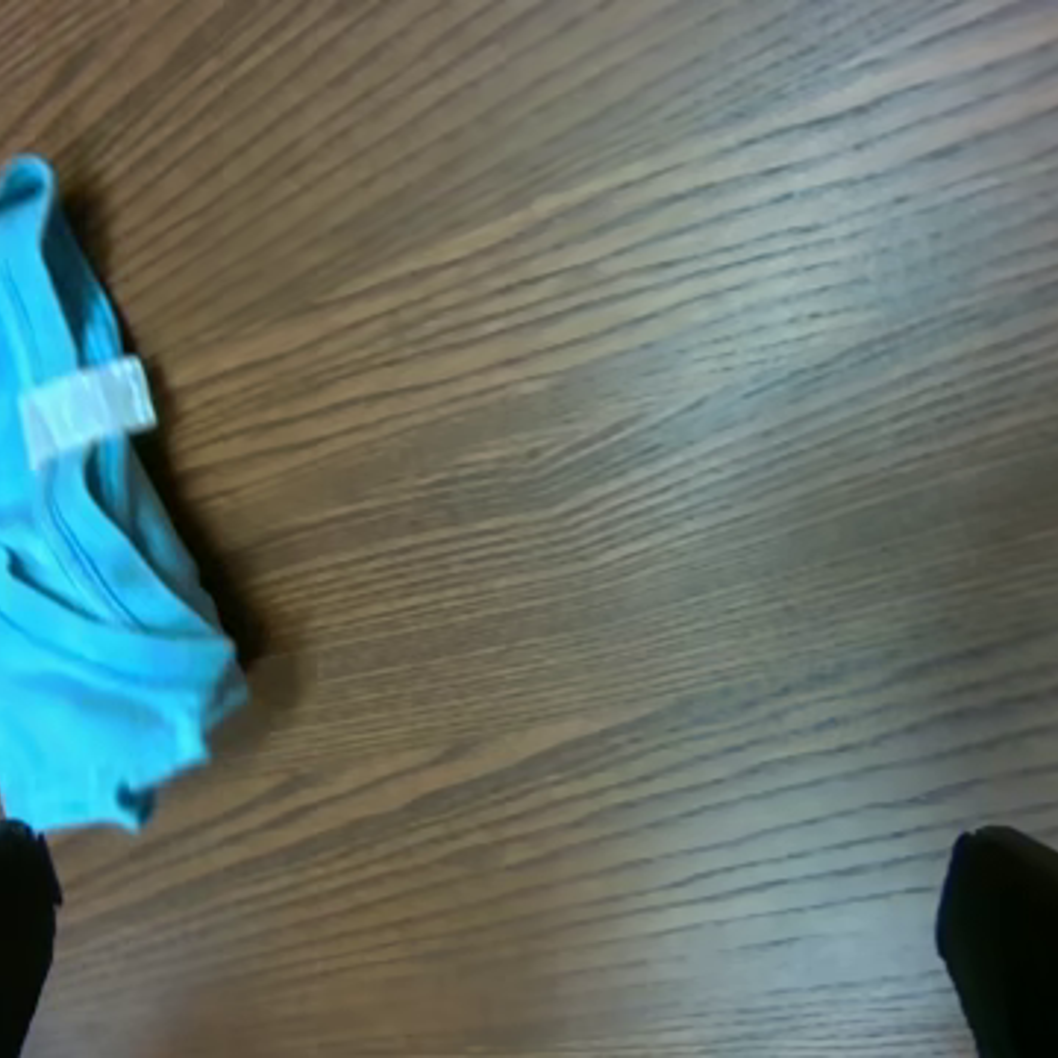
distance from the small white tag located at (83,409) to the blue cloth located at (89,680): 98 millimetres
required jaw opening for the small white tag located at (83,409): 26 millimetres
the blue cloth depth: 342 millimetres
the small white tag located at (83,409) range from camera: 345 millimetres
